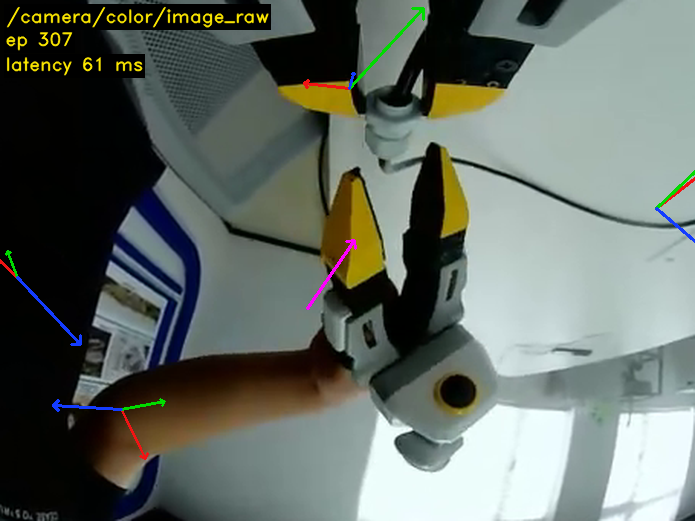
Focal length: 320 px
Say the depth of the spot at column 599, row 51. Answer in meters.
~0.170 metres
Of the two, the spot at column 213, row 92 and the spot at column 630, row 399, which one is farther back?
the spot at column 630, row 399
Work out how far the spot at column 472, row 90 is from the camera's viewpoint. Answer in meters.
~0.082 metres
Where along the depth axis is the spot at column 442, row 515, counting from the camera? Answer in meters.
~1.861 metres
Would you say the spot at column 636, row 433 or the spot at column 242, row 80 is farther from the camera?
the spot at column 636, row 433
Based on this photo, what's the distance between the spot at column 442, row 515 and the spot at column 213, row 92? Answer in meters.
~2.796 metres
